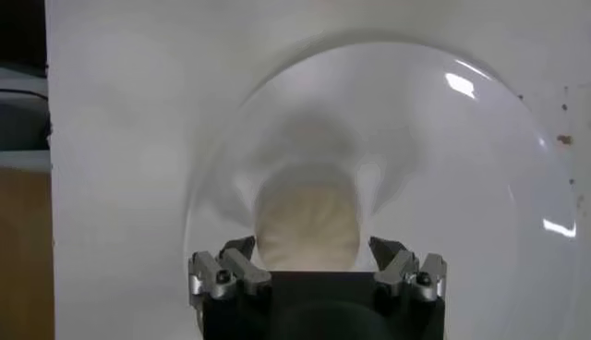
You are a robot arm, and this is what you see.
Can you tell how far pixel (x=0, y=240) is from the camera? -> 0.866 metres
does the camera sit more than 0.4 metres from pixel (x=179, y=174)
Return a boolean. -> false
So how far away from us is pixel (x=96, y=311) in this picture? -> 0.240 metres
